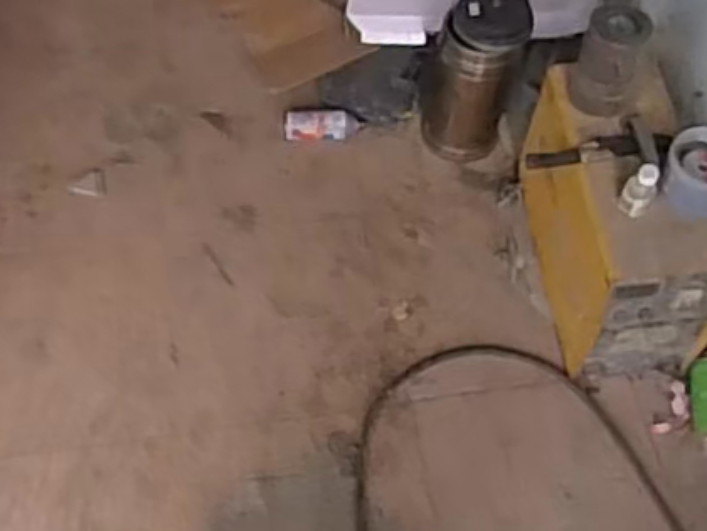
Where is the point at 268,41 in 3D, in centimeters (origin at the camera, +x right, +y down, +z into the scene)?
(-18.4, -48.6, 208.6)

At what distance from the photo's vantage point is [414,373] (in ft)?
5.56

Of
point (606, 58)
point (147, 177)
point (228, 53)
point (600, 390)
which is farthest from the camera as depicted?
point (228, 53)

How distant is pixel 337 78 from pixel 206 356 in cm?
64.5

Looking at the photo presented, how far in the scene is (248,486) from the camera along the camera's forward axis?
160.0 centimetres

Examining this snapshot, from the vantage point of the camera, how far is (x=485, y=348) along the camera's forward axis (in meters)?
1.72

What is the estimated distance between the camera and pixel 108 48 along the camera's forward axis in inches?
85.89

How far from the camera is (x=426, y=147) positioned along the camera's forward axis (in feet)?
6.46

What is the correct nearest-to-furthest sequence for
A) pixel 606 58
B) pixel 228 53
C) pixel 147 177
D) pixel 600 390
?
pixel 606 58 → pixel 600 390 → pixel 147 177 → pixel 228 53

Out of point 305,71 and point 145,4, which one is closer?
point 305,71

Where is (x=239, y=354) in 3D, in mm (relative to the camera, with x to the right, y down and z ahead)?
(-203, 159, 1725)

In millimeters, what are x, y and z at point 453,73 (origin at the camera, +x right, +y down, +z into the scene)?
(188, -361, 1820)

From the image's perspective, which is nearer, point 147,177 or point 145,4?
point 147,177

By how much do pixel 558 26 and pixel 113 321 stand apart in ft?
3.46

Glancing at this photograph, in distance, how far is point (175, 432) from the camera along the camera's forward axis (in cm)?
164.7

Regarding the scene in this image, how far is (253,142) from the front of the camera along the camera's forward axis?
200.2 centimetres

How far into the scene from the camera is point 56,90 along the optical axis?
2070 mm

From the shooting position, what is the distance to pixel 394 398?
1671 millimetres

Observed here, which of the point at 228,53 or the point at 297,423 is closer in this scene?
the point at 297,423

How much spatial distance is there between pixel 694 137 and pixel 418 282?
1.775 feet

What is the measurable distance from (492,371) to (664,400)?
1.004 feet

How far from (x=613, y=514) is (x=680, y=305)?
1.158 ft

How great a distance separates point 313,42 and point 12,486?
1.06 metres
